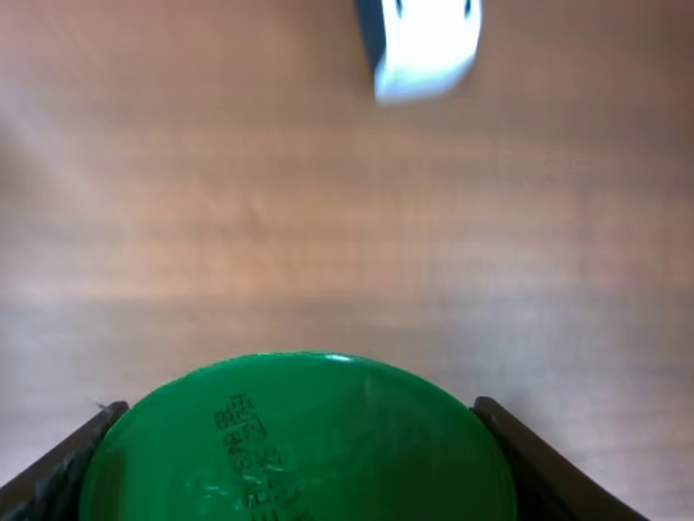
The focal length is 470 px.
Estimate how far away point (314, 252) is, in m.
0.390
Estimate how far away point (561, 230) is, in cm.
44.9
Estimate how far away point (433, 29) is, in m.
0.368
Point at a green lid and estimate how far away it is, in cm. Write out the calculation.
Pixel: (298, 436)
Endpoints: (106, 437), (492, 437)
Size in pixels = 492 - 106 = 386 px
Actual size ~ 6.3 cm
Distance from the camera = focal length * actual size / size in pixels = 470 * 6.3 / 386 = 7.7 cm
